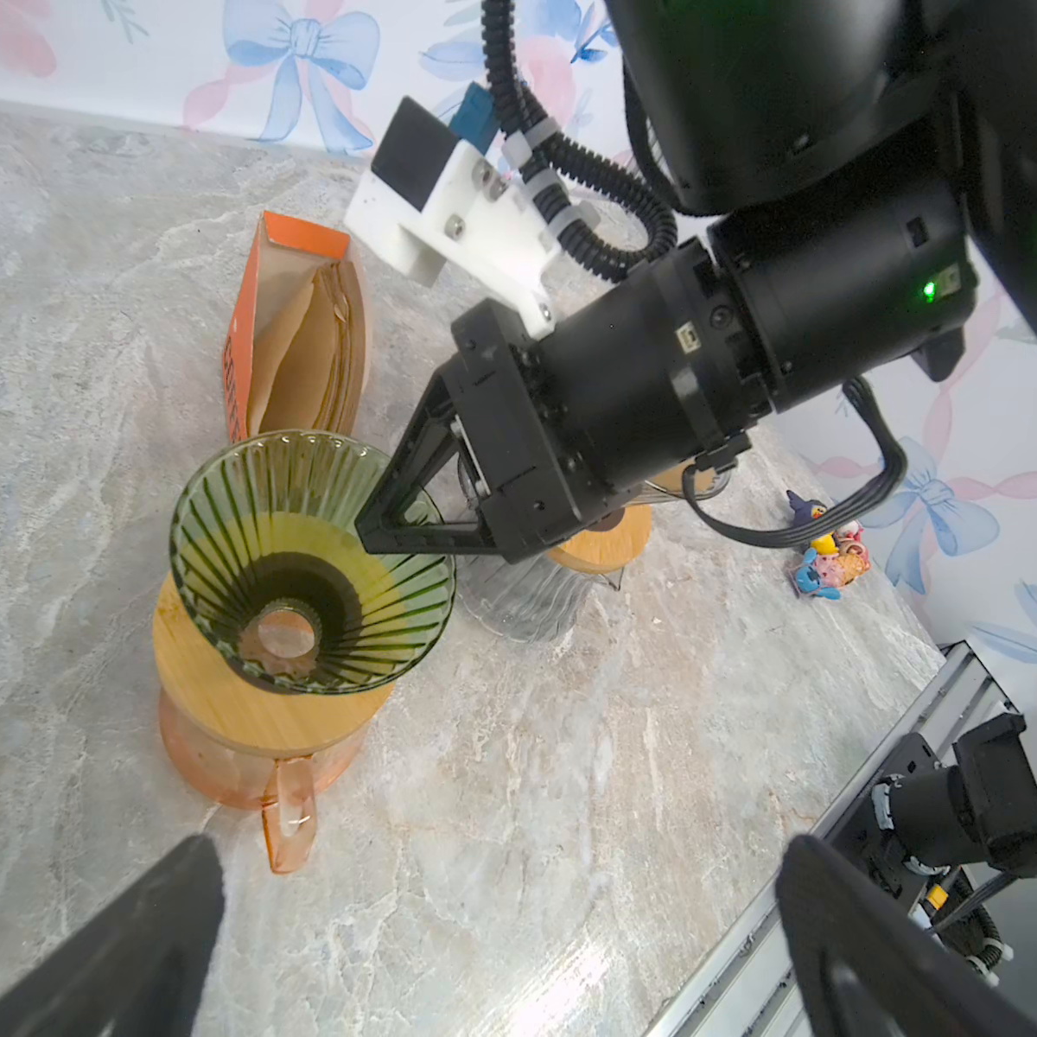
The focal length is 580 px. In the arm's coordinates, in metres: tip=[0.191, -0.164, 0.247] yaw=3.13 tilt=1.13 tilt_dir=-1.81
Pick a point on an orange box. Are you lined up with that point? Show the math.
Orange box: at (241, 358)
Where the gripper would land, going straight down: (281, 935)
Error right in the image ≈ -0.088 m
Error up in the image ≈ 0.277 m
Image right, in the arm's axes = (cos(yaw), sin(yaw)) = (cos(3.13), sin(3.13)) = (-1.000, 0.012)
Image up, in the arm's axes = (-sin(yaw), cos(yaw)) = (-0.012, -1.000)
Move = error right × image right + error up × image up = -0.088 × (-1.000, 0.012) + 0.277 × (-0.012, -1.000) = (0.085, -0.278) m
Target = tip + move = (0.191, -0.164) + (0.085, -0.278) = (0.276, -0.442) m
Length of the move = √(0.085² + (-0.278)²) = 0.291 m
Lined up (within 0.02 m)? 0.291 ≥ 0.02, so no
